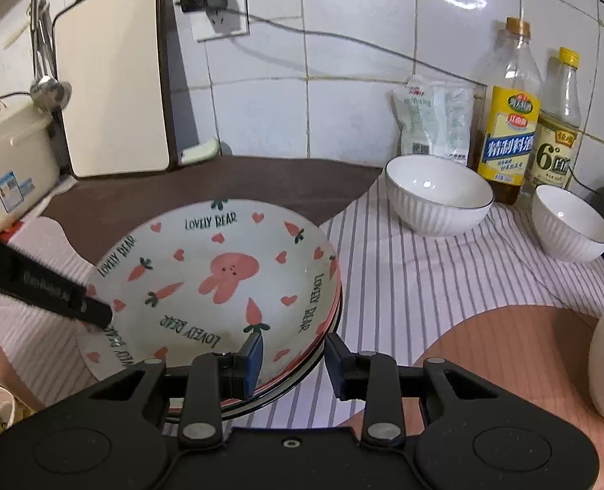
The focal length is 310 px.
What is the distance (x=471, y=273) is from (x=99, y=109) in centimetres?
59.4

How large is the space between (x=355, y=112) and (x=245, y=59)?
0.178 metres

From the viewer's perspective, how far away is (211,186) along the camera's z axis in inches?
16.27

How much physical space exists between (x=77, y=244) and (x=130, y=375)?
1.162ft

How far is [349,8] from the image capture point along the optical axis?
0.327m

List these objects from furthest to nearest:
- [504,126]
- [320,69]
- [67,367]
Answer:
[320,69] > [504,126] > [67,367]

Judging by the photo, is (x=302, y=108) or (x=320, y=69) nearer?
(x=320, y=69)

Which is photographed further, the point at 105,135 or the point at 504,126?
the point at 105,135

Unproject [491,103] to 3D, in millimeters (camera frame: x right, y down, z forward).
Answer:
(237, -183, 312)

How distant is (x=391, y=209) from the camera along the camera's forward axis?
357mm

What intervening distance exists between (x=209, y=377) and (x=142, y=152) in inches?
19.00

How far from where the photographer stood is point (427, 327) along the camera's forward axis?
0.740 ft

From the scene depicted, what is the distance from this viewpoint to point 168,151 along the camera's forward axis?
446 mm

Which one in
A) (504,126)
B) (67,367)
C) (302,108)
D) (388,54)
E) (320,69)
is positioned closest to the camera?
(67,367)

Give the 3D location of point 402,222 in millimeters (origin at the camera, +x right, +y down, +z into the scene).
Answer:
(112, -27, 337)

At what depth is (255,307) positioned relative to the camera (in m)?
0.219

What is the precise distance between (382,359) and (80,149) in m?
0.625

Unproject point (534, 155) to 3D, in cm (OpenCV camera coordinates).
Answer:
(33.0, -13.7, 34.5)

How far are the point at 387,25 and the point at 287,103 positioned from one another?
0.617 feet

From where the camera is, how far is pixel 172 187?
16.54 inches

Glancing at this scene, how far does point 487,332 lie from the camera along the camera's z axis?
21.7cm

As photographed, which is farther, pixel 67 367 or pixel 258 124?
pixel 258 124

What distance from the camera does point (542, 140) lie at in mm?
321
